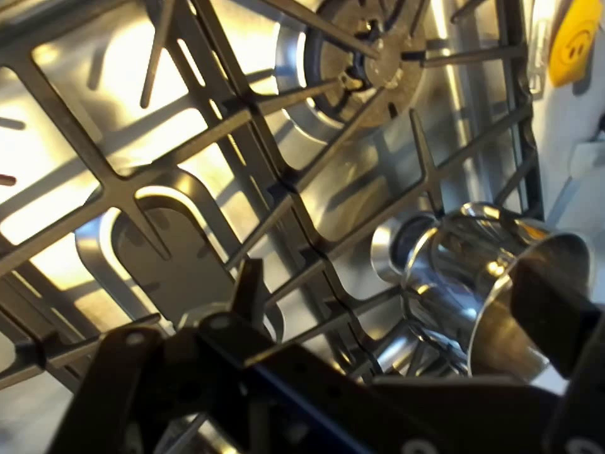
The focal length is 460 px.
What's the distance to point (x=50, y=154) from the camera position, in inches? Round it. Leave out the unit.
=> 12
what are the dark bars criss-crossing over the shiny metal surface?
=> stove grates
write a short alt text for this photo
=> shiny metal cup on a gas stovetop
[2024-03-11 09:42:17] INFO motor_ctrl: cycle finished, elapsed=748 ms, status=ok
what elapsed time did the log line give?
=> 748 ms
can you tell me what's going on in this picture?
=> a gripper is reaching over a gas stove with black grates, next to a shiny metal cup lying on its side.
